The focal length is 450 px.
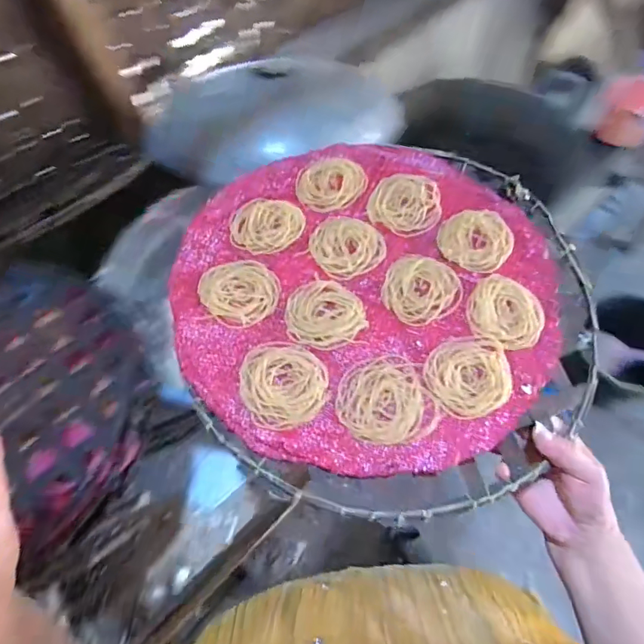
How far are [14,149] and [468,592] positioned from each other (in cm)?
97.6

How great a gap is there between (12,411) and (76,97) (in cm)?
62.8

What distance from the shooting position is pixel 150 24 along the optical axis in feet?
2.798

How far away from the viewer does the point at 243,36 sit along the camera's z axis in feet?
3.308

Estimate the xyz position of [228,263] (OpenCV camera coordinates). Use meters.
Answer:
(-0.090, -0.057, 0.435)

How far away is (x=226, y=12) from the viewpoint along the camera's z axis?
3.114 ft

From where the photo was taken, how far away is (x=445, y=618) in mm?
299

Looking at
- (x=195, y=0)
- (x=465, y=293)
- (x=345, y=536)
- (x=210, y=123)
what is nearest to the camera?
(x=465, y=293)

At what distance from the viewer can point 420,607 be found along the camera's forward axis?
1.027 feet

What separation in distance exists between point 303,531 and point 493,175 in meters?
1.136

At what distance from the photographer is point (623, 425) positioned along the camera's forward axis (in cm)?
153.5

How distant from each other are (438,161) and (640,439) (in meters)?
1.474

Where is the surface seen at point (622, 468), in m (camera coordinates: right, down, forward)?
(1.052, 0.511, 1.578)

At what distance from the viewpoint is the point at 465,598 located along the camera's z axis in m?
0.323

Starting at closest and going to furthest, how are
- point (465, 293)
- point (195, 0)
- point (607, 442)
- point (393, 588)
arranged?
1. point (393, 588)
2. point (465, 293)
3. point (195, 0)
4. point (607, 442)

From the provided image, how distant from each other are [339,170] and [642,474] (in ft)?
5.315

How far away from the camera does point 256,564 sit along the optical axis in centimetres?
119.1

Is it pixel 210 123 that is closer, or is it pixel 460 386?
pixel 460 386

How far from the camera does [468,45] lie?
1340 mm

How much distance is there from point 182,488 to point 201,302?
1.274 feet

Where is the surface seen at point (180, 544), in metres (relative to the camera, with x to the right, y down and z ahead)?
(-0.199, 0.313, 0.635)

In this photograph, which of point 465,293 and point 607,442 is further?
point 607,442

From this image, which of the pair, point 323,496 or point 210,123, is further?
point 210,123
